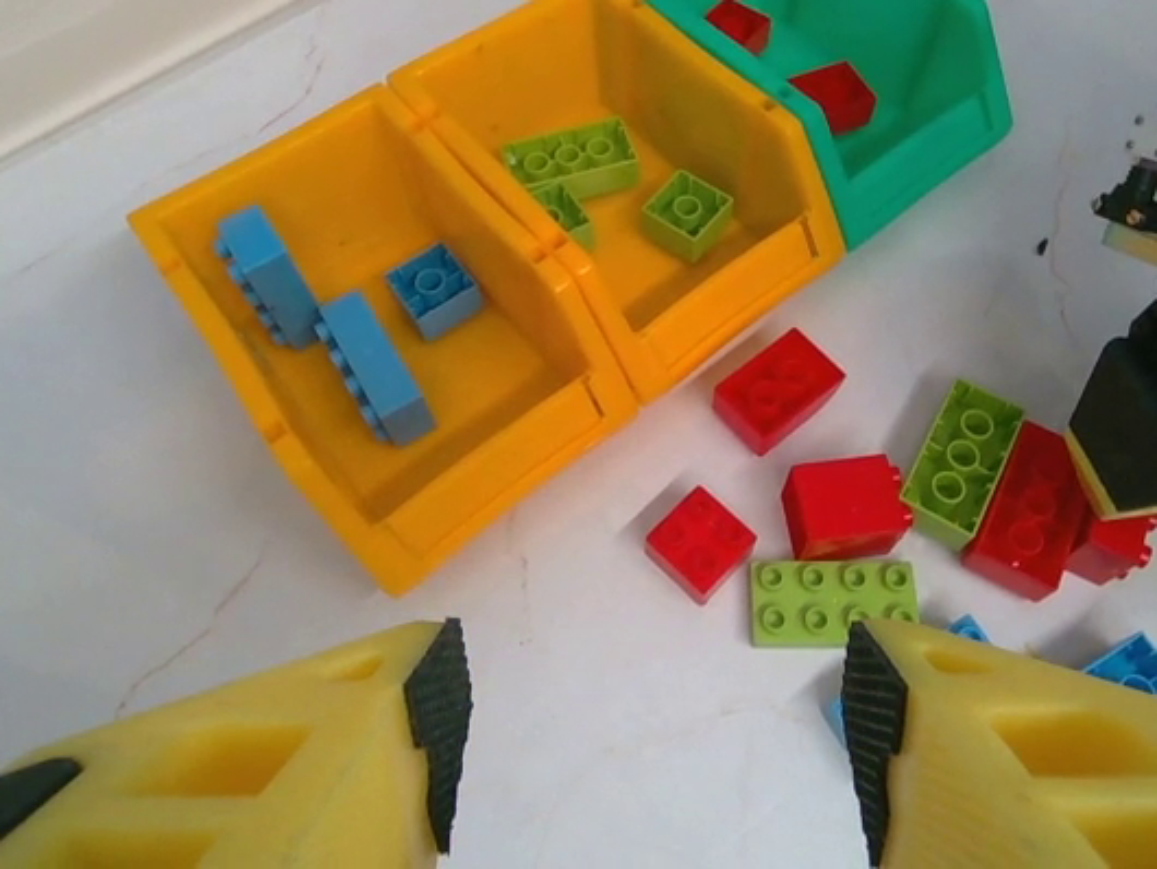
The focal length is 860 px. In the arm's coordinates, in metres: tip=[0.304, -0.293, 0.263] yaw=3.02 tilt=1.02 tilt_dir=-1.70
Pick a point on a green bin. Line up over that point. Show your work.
Green bin: pixel (922, 149)
Spot straight below the gripper: (651, 819)
Offset right in the picture ≈ 0.132 m
Offset up in the picture ≈ 0.271 m
Picture right, in the arm's axes = (cos(yaw), sin(yaw)) = (cos(3.02), sin(3.02)) = (-0.993, 0.121)
Picture up, in the arm's axes = (-sin(yaw), cos(yaw)) = (-0.121, -0.993)
Move = offset right × picture right + offset up × picture up = 0.132 × (-0.993, 0.121) + 0.271 × (-0.121, -0.993) = (-0.164, -0.253) m
Goal = tip + move = (0.304, -0.293) + (-0.164, -0.253) = (0.140, -0.546) m
Length of the move = √((-0.164)² + (-0.253)²) = 0.302 m
Lined up before the move (within 0.02 m)? 0.302 ≥ 0.02, so no
